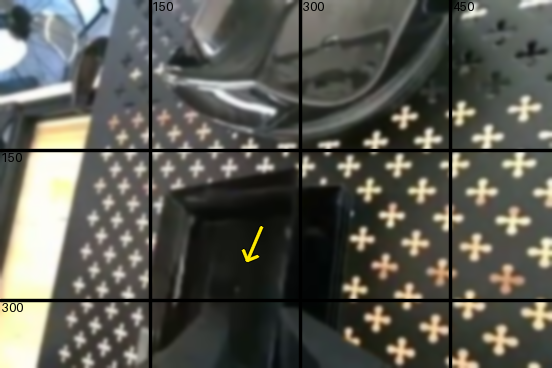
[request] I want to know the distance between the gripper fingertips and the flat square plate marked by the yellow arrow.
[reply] About 0.047 meters
